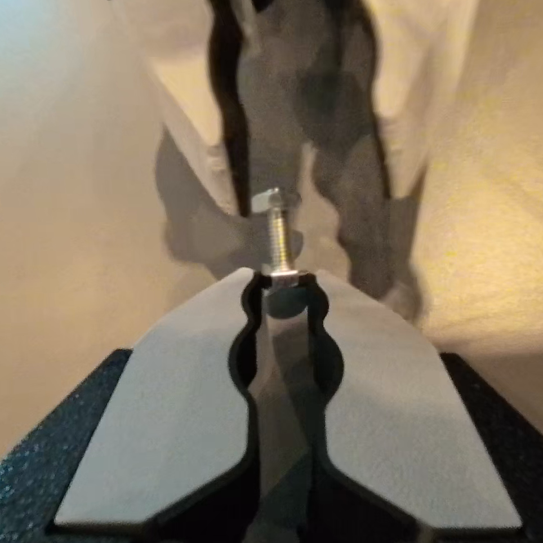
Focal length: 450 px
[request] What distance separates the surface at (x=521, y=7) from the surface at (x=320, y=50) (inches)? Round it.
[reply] The distance is about 3 in.
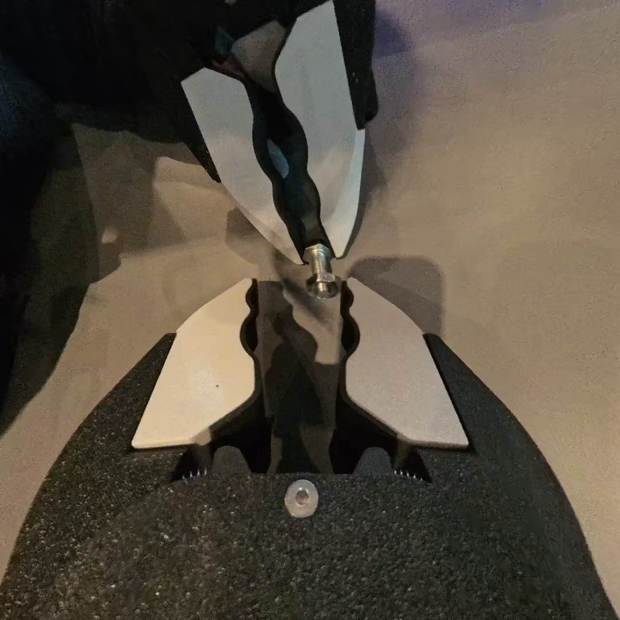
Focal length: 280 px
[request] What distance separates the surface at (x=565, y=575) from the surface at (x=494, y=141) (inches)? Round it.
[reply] The distance is about 8 in.
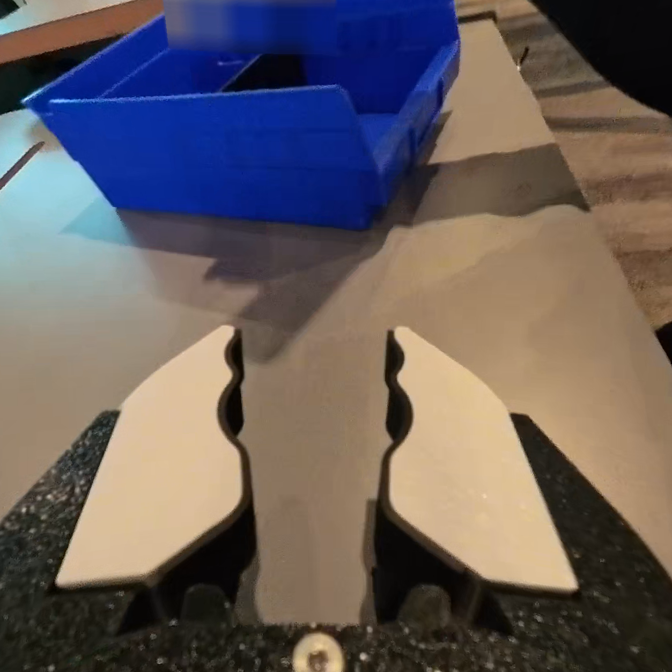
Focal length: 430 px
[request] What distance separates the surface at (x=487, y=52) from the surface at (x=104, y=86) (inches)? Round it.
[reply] The distance is about 16 in.
